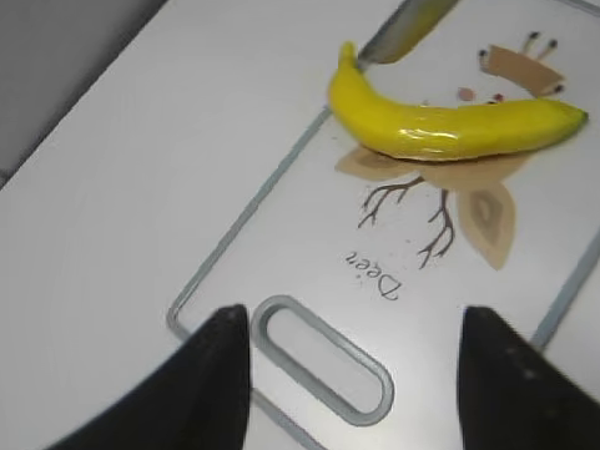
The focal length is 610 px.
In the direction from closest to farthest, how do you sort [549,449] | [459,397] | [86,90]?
[549,449] → [459,397] → [86,90]

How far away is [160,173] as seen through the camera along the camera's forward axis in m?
0.498

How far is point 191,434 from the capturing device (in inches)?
3.41

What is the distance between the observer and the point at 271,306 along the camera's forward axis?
16.72 inches

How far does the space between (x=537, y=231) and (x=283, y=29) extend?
0.873 ft

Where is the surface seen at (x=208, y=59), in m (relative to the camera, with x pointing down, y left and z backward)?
(-0.141, 0.077, -0.522)

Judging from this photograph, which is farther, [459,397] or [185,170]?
[185,170]

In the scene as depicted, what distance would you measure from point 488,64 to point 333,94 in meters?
0.117

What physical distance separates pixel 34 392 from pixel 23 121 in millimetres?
219

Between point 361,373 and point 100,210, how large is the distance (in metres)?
0.249

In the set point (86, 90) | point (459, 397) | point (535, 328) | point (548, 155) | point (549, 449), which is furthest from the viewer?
point (86, 90)

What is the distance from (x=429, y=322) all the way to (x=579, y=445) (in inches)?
12.72

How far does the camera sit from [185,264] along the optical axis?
18.26 inches

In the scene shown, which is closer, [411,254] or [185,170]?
[411,254]

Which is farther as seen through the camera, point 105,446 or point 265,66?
point 265,66

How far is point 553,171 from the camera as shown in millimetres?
397

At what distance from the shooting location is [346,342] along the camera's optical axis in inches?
15.80

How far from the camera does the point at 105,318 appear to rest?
1.542 ft

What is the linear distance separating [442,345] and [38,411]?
29.1cm

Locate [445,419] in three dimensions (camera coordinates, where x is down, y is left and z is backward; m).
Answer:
(0.116, -0.087, -0.369)

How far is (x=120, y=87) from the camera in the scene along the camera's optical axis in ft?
1.771

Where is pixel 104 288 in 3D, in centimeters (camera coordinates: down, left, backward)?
(4.7, 14.7, -47.9)

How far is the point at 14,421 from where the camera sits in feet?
1.528
